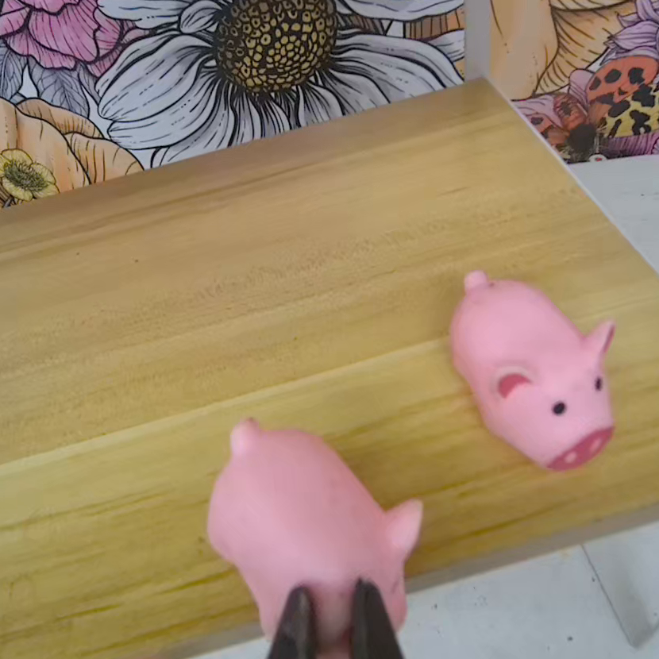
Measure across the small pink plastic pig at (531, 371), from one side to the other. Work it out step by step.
Real span ~ 3.2 cm
Edges: (503, 438), (558, 310)
Apparent span = sqrt((558 - 503)**2 + (438 - 310)**2) = 139 px
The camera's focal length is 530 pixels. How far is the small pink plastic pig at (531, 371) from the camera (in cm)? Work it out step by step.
Depth = focal length * real span / apparent span = 530 * 3.2 / 139 = 12.2 cm
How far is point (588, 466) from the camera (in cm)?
13.2
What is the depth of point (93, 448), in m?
0.160
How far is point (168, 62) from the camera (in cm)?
44.3
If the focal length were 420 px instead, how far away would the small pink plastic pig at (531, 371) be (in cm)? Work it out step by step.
Depth = focal length * real span / apparent span = 420 * 3.2 / 139 = 9.7 cm
